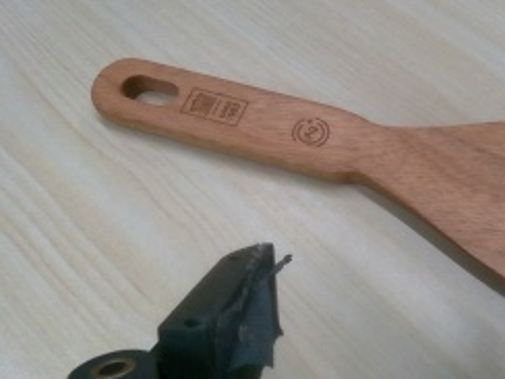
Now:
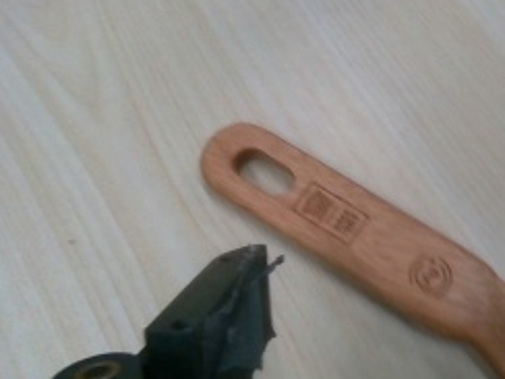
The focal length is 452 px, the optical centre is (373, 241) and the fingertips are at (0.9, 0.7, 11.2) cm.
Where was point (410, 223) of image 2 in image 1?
[284, 99]
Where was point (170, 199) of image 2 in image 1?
[71, 137]
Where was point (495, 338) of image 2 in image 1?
[377, 165]
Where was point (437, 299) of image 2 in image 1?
[320, 147]
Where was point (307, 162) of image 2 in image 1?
[186, 75]
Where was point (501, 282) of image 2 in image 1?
[371, 123]
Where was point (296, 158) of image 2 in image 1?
[176, 74]
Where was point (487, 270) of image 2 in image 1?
[356, 117]
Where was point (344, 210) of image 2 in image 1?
[226, 102]
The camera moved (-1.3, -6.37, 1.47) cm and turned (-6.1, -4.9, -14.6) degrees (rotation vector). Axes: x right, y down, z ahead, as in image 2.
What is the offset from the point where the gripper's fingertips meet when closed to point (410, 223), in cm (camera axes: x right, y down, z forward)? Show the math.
Match in image 1: (284, 99)
Lens distortion: small
With the camera's turn undone = (284, 99) rotated by (6.1, 4.9, 14.6) degrees = (366, 32)
Parallax in y = 32 - 223 = -191 px
Pixels from centre = 32 - 241 = -209 px
Depth = (focal length * move down - pixels from centre * move ahead) / parallax = (452 * (-6.37) - (-209) * 1.47) / (-191) = (-2879.24 - (-307.23)) / (-191) = -2572.01 / (-191) = 13.5 cm
Right of the camera = (x - centre x) * depth / focal length = (410 - 373) * 13.5 / 452 = 1.1 cm
Down from the camera = (y - centre y) * depth / focal length = (223 - 241) * 13.5 / 452 = -0.5 cm
From the fingertips = (right, down, depth) - fingertips = (1.1, -0.5, 13.5) - (0.9, 0.7, 11.2) = (0.2, -1.2, 2.3) cm
Is that point where the fingertips would close? no
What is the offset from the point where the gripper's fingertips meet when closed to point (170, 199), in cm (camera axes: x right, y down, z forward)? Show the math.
Match in image 1: (71, 137)
Lens distortion: small
With the camera's turn undone = (71, 137) rotated by (6.1, 4.9, 14.6) degrees = (154, 24)
Parallax in y = 24 - 199 = -175 px
Pixels from centre = 24 - 241 = -217 px
Depth = (focal length * move down - pixels from centre * move ahead) / parallax = (452 * (-6.37) - (-217) * 1.47) / (-175) = (-2879.24 - (-318.99)) / (-175) = -2560.25 / (-175) = 14.6 cm
Right of the camera = (x - centre x) * depth / focal length = (170 - 373) * 14.6 / 452 = -6.6 cm
Down from the camera = (y - centre y) * depth / focal length = (199 - 241) * 14.6 / 452 = -1.4 cm
From the fingertips = (right, down, depth) - fingertips = (-6.6, -1.4, 14.6) - (0.9, 0.7, 11.2) = (-7.5, -2.1, 3.4) cm
Is that point where the fingertips would close? no
